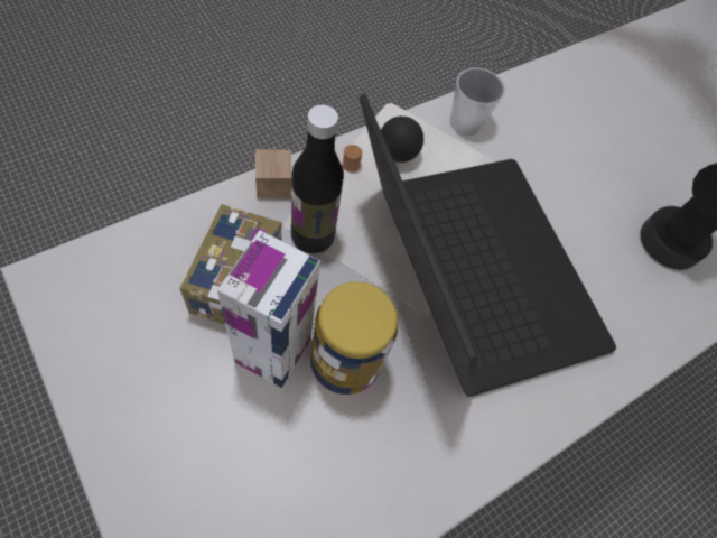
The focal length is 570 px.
Q: Say whether the cup @ (478, 90) is located less than 2.1 m from the camera that shot this.
Options: No | Yes
A: Yes
Q: How far away from the viewer does the cylinder @ (352, 158) sit?
Options: 0.80 m | 0.26 m | 0.46 m
A: 0.80 m
Q: the depth at pixel (244, 337)?
Options: 0.58 m | 1.03 m
A: 0.58 m
